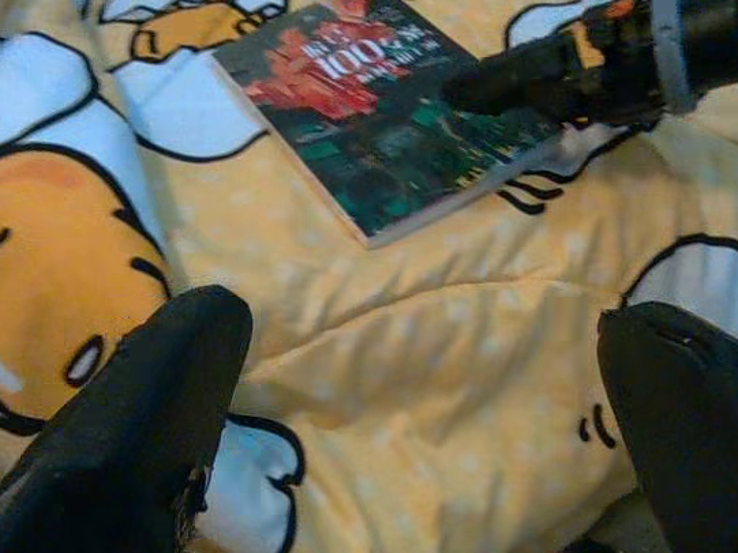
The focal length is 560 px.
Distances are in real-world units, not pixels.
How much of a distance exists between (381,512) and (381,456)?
0.03 meters

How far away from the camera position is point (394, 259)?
0.914ft

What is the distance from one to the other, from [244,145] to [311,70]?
0.262ft

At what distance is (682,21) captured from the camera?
24.5cm

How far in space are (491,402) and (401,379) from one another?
5.2 centimetres

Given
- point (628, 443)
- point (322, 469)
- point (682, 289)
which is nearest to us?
point (628, 443)

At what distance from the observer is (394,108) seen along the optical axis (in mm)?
342

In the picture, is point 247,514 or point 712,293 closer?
point 247,514

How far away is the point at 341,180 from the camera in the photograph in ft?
1.00

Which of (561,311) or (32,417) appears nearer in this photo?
(32,417)

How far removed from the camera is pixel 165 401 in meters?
0.07

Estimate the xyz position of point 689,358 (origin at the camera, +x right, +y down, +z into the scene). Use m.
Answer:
(0.045, 0.012, 0.077)

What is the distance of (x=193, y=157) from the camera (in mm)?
317

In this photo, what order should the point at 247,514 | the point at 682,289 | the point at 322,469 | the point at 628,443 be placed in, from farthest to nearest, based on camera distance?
the point at 682,289 > the point at 322,469 > the point at 247,514 > the point at 628,443

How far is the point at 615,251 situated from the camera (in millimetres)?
301

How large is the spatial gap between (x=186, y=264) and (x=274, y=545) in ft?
0.43

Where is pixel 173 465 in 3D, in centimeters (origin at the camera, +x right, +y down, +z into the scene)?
(-2.4, 2.4, 7.0)

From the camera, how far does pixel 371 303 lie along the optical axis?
0.27 meters

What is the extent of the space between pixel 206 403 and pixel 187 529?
0.02 meters

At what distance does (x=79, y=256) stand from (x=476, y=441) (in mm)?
206

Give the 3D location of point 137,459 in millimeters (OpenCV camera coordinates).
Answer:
(-26, 20, 62)

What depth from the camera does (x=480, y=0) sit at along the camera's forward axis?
0.41 m

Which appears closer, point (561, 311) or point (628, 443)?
point (628, 443)
